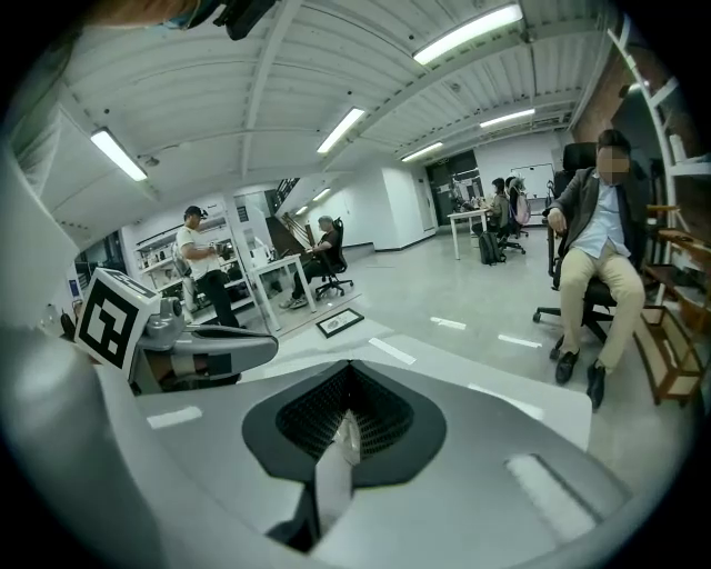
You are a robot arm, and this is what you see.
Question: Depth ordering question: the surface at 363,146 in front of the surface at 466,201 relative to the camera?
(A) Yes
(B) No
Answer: (B)

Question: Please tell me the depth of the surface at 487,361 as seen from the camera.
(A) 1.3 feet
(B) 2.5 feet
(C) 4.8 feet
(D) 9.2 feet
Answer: (B)

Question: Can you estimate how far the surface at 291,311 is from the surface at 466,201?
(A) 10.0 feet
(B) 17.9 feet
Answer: (A)

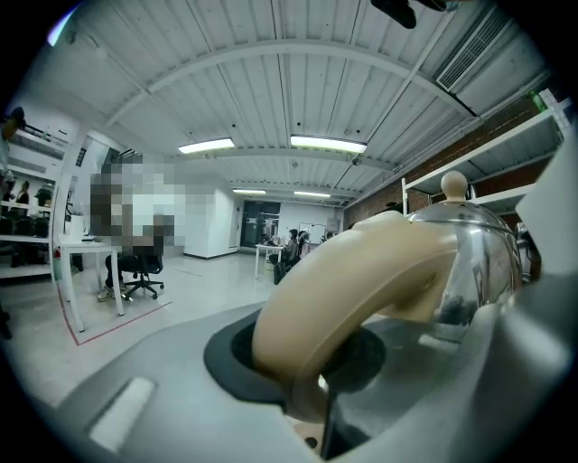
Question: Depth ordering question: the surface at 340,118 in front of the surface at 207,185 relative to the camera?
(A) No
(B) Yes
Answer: (B)

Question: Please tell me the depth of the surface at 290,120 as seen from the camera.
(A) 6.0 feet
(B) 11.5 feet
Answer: (A)

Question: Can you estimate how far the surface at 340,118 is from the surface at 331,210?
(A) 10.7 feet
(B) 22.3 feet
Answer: (A)

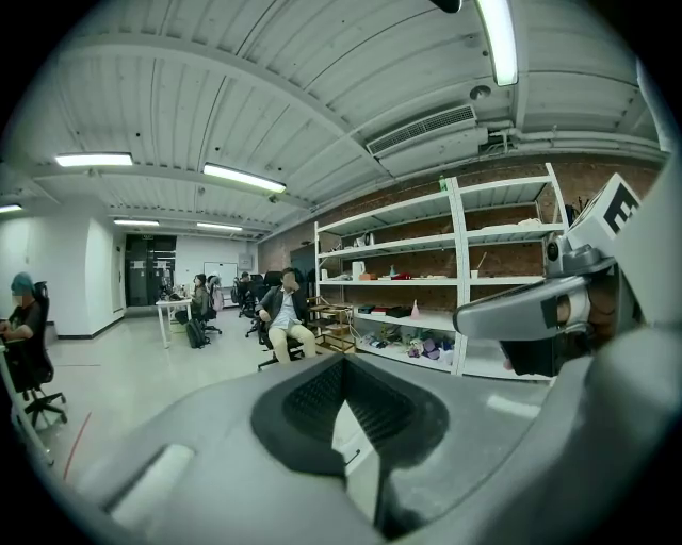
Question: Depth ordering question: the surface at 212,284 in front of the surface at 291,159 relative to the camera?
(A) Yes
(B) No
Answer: (B)

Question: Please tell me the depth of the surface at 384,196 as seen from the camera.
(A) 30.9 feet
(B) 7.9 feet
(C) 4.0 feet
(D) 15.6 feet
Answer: (B)

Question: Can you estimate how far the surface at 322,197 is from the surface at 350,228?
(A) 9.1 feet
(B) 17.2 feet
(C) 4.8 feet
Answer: (C)

